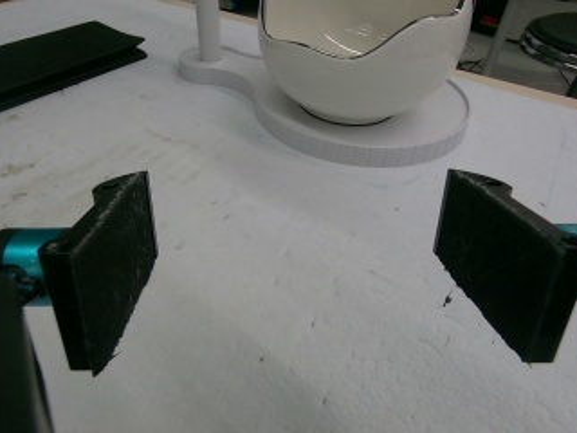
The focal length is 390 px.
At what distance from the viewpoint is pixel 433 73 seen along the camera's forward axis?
23.3 cm

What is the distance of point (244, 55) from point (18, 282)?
13.22 inches

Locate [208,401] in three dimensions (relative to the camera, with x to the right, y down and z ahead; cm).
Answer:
(-3.0, 6.9, 14.4)

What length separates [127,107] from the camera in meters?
0.311

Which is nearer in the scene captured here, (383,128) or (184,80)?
(383,128)

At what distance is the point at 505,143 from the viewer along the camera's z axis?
29.4 centimetres

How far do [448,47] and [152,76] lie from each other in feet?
0.838

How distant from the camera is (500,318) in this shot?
9.1 cm

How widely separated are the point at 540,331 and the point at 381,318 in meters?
0.097

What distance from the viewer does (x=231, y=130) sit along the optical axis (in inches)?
11.36

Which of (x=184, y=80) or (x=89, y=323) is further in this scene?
(x=184, y=80)

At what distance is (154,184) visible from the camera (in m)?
0.237

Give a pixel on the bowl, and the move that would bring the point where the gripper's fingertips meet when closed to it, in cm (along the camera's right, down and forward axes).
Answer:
(366, 62), offset (4.1, -9.3, 10.5)

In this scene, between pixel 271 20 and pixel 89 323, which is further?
pixel 271 20

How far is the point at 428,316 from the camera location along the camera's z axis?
6.96 inches

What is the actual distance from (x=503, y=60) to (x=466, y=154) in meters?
2.239

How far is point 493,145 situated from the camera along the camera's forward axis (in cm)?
29.0

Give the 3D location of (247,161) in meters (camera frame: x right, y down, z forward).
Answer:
(-0.028, -0.037, 0.260)
